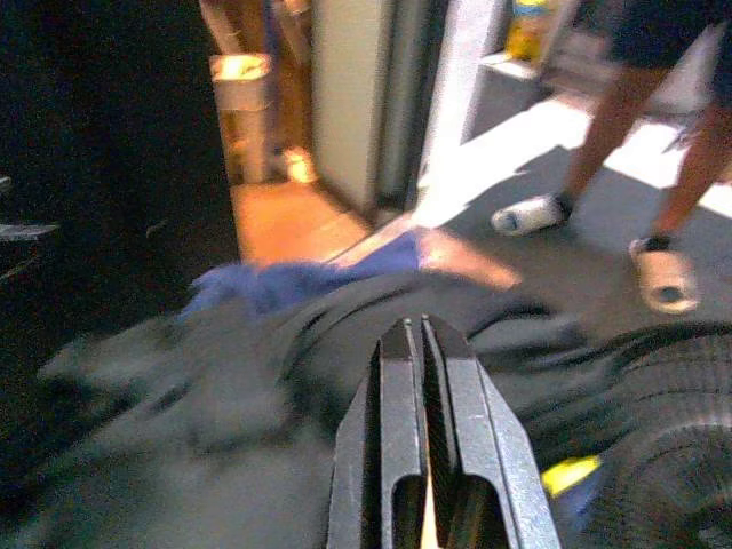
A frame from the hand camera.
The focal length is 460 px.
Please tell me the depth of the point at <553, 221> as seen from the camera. Approximately 118.6cm.
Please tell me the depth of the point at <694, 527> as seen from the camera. Approximately 29.7cm.
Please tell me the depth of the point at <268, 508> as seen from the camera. Approximately 17.3cm.
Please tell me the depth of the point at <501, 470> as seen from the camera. Approximately 6.8cm.
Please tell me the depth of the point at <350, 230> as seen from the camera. Approximately 118.2cm.
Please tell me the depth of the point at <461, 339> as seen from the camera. Approximately 9.5cm.
